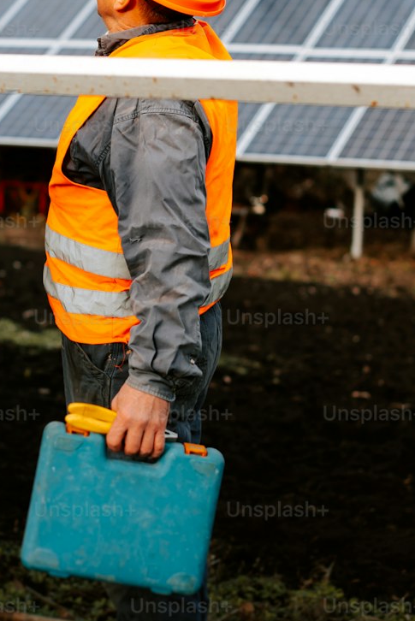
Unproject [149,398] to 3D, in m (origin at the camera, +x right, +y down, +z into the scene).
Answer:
(-0.13, 0.19, 2.75)

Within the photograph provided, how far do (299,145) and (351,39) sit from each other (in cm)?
169

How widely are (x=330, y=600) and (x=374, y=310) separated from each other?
5.56 metres

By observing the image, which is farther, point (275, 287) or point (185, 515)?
point (275, 287)

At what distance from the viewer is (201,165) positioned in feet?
9.10

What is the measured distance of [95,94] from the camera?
2.08 m

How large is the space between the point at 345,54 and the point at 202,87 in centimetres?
1082

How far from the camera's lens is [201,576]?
282 centimetres

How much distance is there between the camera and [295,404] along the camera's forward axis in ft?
23.3

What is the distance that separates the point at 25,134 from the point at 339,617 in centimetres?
901

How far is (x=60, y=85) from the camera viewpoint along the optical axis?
2.11 meters

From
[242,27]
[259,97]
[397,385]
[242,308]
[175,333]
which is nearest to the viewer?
[259,97]

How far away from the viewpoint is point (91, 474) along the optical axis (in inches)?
110

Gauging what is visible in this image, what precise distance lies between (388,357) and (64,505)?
5770 millimetres

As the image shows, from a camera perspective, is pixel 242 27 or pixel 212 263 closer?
pixel 212 263

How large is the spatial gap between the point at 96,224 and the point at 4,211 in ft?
37.5

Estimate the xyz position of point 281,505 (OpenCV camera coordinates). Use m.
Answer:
(0.32, 0.84, 5.46)

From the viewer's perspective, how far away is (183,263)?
2.73m

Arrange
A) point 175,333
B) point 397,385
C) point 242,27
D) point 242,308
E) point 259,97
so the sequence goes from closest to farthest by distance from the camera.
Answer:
1. point 259,97
2. point 175,333
3. point 397,385
4. point 242,308
5. point 242,27

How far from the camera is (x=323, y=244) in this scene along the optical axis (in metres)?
12.9

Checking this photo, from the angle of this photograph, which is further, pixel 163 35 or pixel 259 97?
pixel 163 35

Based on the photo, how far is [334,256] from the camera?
12.3 metres

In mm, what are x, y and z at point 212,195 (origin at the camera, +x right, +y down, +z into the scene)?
(12, -279, 3025)
